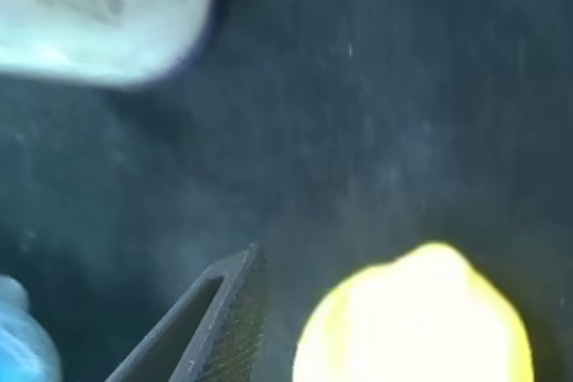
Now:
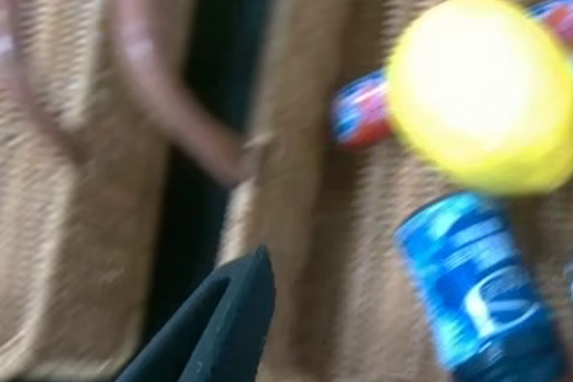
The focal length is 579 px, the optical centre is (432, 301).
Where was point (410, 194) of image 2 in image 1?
out of view
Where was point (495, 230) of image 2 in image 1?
out of view
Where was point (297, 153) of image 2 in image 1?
out of view
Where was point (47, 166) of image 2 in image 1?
out of view
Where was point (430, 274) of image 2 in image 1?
out of view
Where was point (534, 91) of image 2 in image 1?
out of view
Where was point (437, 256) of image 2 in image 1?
out of view
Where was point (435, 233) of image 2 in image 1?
out of view
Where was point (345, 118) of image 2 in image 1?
out of view
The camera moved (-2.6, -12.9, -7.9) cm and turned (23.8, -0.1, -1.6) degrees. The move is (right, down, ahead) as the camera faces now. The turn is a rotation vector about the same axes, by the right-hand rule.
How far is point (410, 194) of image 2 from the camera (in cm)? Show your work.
In image 1: out of view, so can't triangulate
Depth by eye ≈ 28.3 cm
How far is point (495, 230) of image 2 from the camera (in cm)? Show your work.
In image 1: out of view, so can't triangulate
Depth by eye ≈ 23.0 cm
